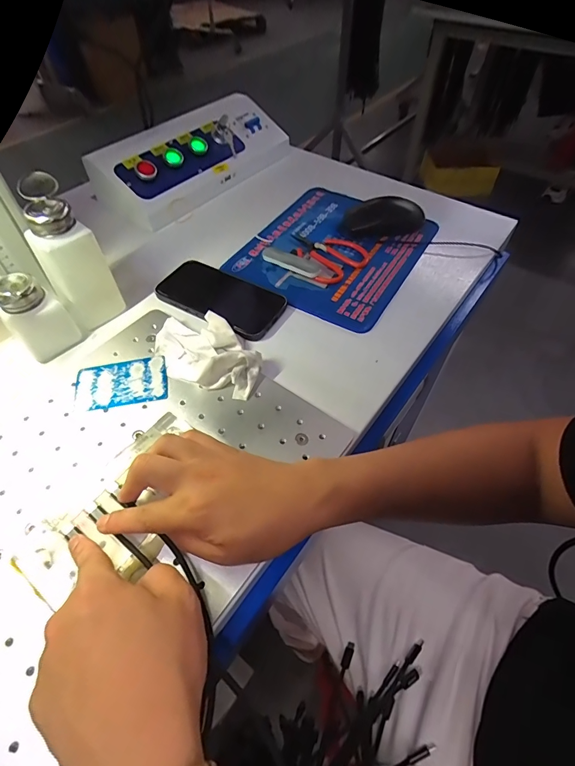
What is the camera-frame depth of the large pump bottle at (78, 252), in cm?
39.4
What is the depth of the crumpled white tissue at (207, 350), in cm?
39.4
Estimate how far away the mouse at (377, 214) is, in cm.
54.3
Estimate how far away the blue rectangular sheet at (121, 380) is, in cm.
37.7
